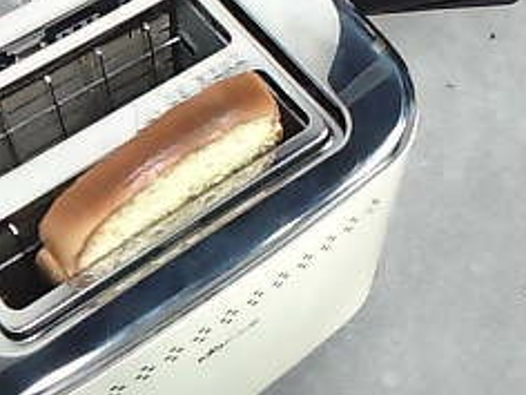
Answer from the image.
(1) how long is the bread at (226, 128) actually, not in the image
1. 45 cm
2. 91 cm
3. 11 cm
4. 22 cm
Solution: 3
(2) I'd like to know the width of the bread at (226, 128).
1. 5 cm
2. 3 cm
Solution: 2
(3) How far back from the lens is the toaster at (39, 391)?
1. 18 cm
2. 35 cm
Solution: 2
